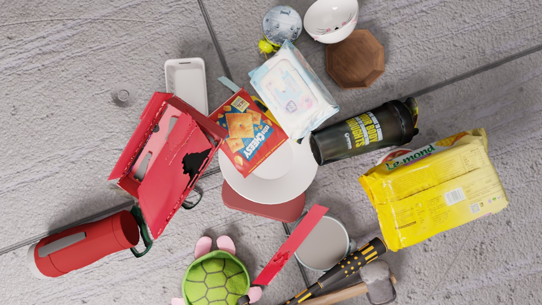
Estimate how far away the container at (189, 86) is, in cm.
80.5
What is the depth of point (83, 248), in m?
0.731
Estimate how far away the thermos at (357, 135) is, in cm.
79.0
